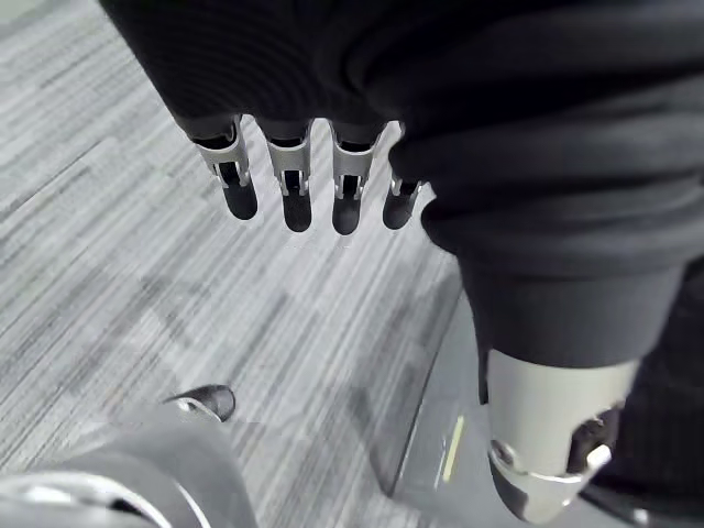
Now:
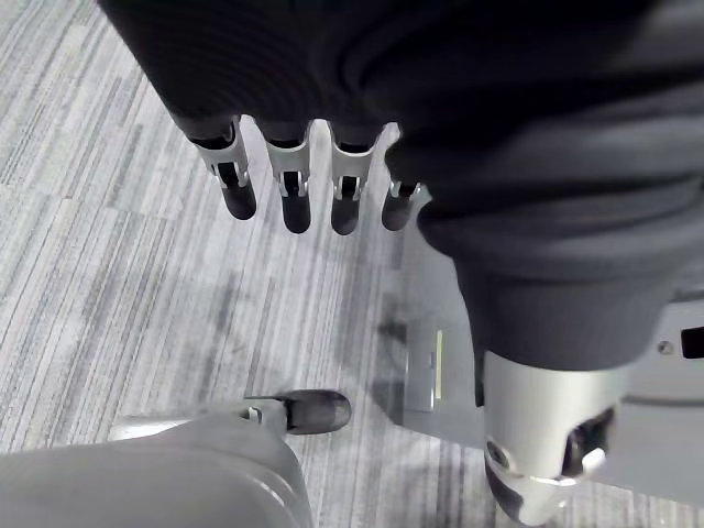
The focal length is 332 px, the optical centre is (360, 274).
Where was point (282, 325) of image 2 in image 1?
[312, 357]
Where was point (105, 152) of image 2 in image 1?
hidden
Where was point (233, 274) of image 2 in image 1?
[286, 295]
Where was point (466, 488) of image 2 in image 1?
out of view
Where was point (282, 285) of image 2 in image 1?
[323, 321]
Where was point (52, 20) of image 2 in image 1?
hidden
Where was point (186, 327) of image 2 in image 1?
[229, 327]
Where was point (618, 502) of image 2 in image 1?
out of view
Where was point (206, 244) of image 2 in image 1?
[272, 260]
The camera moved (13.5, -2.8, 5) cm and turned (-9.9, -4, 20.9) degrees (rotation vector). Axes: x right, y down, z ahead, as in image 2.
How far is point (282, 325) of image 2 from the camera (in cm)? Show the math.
Same point in image 1: (312, 357)
Lens distortion: small
Corrected for the turn = (312, 357) rotated by (9.9, 4, -20.9) degrees = (358, 306)
Shift in x = 358 - 282 = 76 px
Pixels from centre = 358 - 360 = -2 px
Depth = (focal length · move right - pixels from centre · move ahead) / shift = (332 · 13.5 - (-2) · 5) / 76 = (4482 - (-10)) / 76 = 4492 / 76 = 59.1 cm
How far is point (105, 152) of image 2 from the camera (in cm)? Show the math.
Same point in image 1: hidden, so can't triangulate
Depth by eye ≈ 62.5 cm
